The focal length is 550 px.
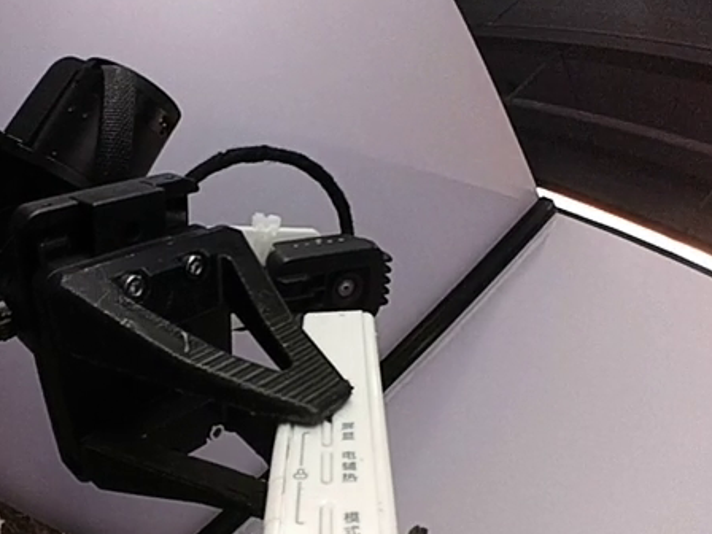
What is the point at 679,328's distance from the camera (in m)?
0.68

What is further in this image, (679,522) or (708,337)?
(708,337)

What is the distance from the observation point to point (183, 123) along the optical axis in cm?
59.4

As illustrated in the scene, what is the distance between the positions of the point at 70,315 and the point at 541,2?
321.9cm

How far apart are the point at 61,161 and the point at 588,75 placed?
3.14m

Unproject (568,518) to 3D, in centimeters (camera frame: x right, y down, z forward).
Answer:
(26.7, 30.7, 59.1)

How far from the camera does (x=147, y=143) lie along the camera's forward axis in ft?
0.75

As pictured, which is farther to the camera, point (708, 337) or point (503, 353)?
point (503, 353)

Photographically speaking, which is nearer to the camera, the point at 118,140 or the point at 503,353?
the point at 118,140

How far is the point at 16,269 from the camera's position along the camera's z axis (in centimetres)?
13.7

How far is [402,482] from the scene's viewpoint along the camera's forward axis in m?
0.75

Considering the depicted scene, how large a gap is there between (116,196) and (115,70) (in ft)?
0.34

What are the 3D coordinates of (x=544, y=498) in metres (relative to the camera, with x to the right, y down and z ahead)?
(0.245, 0.292, 0.627)

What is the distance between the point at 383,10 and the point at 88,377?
2.167ft

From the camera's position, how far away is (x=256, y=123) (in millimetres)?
643

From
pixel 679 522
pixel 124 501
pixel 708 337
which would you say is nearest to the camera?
pixel 679 522

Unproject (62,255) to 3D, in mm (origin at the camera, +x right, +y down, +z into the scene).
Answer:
(-83, -4, 139)

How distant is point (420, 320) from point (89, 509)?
0.62 metres

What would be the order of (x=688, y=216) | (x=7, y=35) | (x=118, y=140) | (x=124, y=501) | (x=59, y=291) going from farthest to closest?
(x=688, y=216) > (x=124, y=501) > (x=7, y=35) > (x=118, y=140) > (x=59, y=291)

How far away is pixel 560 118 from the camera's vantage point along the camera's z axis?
2.97 metres

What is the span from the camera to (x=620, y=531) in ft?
1.79

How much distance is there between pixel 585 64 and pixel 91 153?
3118 millimetres

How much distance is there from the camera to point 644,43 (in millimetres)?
2323
